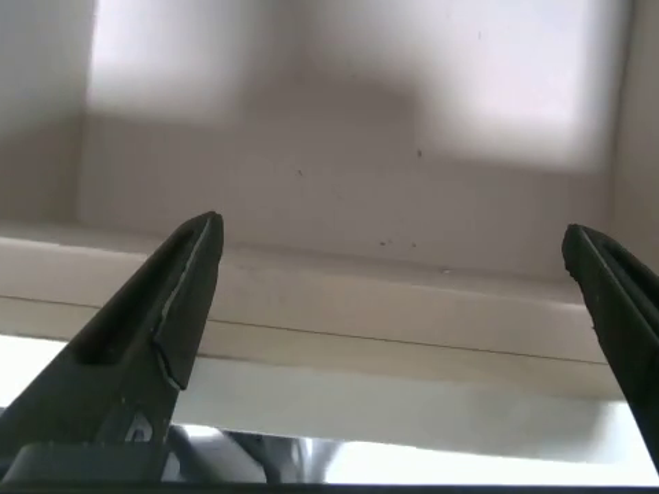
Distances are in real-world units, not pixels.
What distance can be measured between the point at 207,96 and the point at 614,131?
0.823 ft

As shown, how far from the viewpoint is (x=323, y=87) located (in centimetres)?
26.6

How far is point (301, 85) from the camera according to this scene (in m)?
0.270

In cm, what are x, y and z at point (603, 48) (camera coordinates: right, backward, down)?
(16.9, -26.3, -12.3)

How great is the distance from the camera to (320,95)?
0.267 m

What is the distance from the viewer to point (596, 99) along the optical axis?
0.869ft

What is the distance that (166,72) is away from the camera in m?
0.273

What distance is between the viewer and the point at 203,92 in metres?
0.274

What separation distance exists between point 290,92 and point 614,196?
8.21 inches

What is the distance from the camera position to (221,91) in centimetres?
27.3

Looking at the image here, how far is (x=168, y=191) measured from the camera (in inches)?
11.09

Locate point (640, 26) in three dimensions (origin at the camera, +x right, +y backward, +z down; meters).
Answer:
(0.187, -0.254, -0.133)

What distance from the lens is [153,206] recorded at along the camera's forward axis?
0.925ft

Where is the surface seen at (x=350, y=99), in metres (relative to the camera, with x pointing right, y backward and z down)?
(0.013, -0.263, -0.087)
